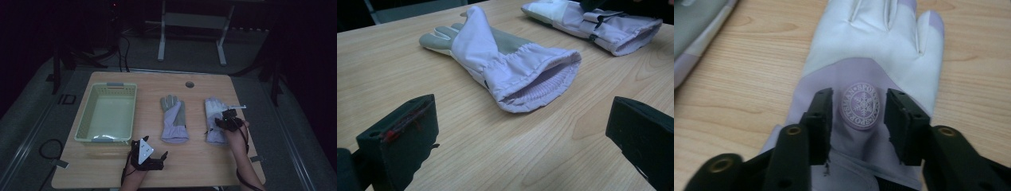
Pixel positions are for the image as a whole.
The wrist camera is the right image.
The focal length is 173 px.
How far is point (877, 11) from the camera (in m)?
0.126
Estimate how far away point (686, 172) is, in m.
0.132
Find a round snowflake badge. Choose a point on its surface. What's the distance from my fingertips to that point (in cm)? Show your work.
Where the fingertips would meet: pixel (855, 105), depth ≈ 11.2 cm
Round snowflake badge: pixel (859, 106), depth ≈ 9.8 cm
Ahead = object depth − fingertip depth = 9.8 − 11.2 = -1.4 cm
Right of the fingertips ≈ 0.1 cm
Down from the fingertips ≈ 0.0 cm
Total distance = √(ahead² + right² + down²) = √((-1.4)² + 0.1² + 0.0²) = 1.4 cm
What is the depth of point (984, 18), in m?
0.185
